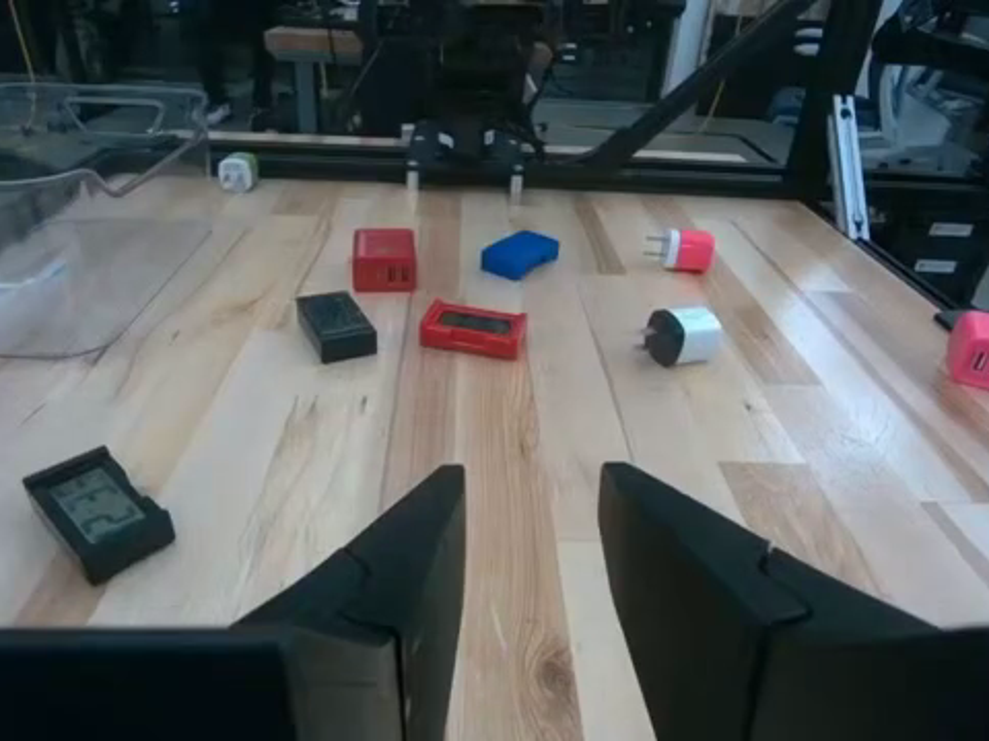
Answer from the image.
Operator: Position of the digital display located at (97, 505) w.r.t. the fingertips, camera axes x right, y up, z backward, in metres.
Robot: (-0.170, -0.035, -0.167)
